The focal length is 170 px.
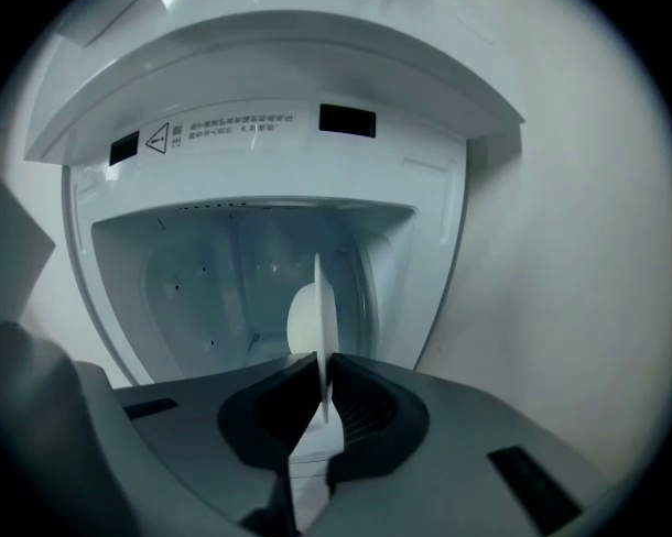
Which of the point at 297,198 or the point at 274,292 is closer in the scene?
the point at 297,198

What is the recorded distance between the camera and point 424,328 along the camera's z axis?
0.10 metres

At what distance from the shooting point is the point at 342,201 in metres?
0.07

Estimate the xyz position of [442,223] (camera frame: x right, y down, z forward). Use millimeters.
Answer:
(56, -23, 78)

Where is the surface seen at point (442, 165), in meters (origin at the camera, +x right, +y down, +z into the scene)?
(0.051, -0.050, 0.065)

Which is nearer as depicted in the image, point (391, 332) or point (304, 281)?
point (391, 332)

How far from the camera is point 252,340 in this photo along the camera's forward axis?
0.34 meters

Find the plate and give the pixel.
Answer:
[325, 300]

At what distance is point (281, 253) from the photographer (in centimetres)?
31.1

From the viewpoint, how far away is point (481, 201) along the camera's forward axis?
8.1cm

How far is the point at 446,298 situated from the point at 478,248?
45mm

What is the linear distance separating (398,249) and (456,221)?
3.7 cm

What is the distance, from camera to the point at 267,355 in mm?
319

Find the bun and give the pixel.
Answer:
(300, 325)

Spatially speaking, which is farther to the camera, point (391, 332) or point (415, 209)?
point (391, 332)

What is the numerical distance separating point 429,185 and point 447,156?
0.062ft

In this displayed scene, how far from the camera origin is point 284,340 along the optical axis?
356 millimetres

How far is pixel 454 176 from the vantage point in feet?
0.22

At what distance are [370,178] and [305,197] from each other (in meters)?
0.03
